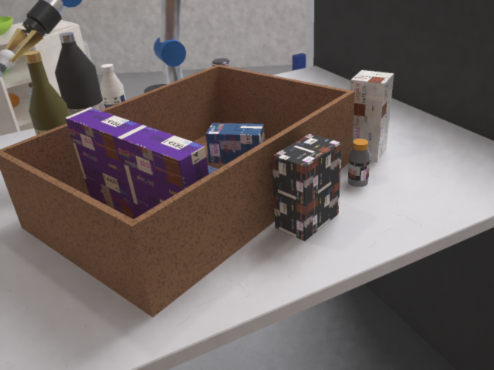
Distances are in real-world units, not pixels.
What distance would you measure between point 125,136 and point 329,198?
0.379 metres

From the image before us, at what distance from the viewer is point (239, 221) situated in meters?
0.825

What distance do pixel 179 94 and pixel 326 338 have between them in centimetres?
100.0

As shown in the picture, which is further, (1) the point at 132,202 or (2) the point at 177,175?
(1) the point at 132,202

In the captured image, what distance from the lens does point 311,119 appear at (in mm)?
913

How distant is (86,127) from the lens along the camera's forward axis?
2.830ft

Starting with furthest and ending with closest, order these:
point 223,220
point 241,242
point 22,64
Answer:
point 22,64 > point 241,242 > point 223,220

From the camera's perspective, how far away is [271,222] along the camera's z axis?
2.979ft

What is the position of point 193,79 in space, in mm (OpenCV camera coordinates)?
(-133, -262, 1179)

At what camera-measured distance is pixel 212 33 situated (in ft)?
14.016

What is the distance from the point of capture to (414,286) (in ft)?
5.197

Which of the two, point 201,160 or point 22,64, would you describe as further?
point 22,64

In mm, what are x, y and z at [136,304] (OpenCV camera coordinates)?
(-172, 187, 741)

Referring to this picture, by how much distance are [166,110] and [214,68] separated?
186mm

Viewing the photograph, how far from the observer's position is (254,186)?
828 millimetres

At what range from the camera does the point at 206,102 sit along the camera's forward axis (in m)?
1.240

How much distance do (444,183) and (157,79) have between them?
11.849 ft
